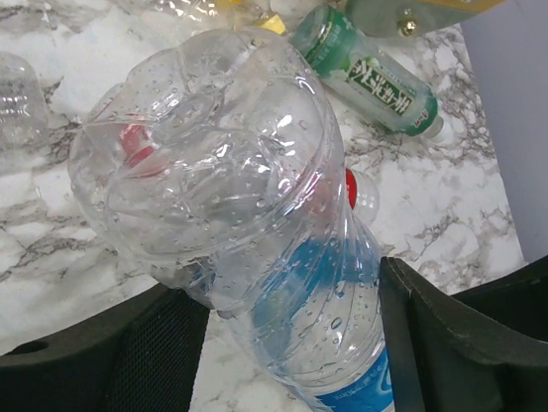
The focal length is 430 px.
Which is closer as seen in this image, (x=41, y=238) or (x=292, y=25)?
(x=41, y=238)

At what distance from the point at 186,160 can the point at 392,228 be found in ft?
1.39

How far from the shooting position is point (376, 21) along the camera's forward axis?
0.46 m

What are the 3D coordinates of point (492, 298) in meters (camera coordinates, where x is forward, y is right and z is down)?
(0.208, 0.111, 0.047)

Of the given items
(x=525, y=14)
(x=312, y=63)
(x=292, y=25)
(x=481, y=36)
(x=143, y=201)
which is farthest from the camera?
(x=481, y=36)

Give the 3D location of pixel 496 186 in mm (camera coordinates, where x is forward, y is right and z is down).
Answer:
(646, 352, -31)

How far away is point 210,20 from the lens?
39.8 cm

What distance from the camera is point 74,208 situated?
314 millimetres

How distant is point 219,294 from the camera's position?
122mm

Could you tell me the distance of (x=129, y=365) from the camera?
0.09 meters

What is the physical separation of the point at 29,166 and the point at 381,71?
32.3 centimetres

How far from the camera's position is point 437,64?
604mm

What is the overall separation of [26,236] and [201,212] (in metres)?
0.24

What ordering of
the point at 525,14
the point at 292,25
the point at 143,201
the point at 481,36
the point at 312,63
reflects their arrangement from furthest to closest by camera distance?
the point at 481,36 > the point at 525,14 > the point at 292,25 > the point at 312,63 > the point at 143,201

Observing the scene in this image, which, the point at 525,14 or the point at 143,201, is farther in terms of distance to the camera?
the point at 525,14

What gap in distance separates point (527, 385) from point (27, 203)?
318 mm

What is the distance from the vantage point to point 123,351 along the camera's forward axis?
0.08 m

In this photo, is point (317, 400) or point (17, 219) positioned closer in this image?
point (317, 400)

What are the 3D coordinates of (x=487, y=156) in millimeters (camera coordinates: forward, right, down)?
(641, 333, -78)

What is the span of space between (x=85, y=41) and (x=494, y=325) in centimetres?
34.8

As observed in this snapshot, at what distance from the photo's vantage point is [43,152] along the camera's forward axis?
31.0cm

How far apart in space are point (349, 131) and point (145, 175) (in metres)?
0.40

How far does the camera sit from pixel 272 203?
0.11 m
